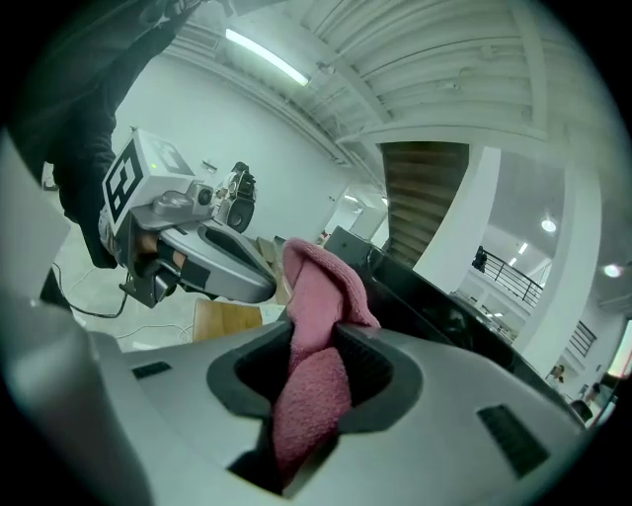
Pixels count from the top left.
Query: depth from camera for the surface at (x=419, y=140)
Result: Around 4.3 ft.
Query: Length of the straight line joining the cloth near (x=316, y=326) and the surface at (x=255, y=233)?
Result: Around 10.8 ft.
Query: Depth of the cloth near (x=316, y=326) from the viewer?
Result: Around 0.3 ft.
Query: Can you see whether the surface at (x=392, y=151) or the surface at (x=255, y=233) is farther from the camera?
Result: The surface at (x=255, y=233).
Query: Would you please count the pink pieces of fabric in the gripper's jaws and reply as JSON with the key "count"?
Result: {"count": 1}
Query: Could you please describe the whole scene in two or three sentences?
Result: This is a fisheye view from a gripper in a bright indoor space with white walls and a white ribbed ceiling. A pink cloth is between the gripper's jaws, and on the left a person in dark clothing is by another gripper device with a black-and-white marker on it. On the right there are white columns and a railing in the background.
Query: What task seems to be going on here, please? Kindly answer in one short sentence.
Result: A gripper seems to be handling a piece of fabric.
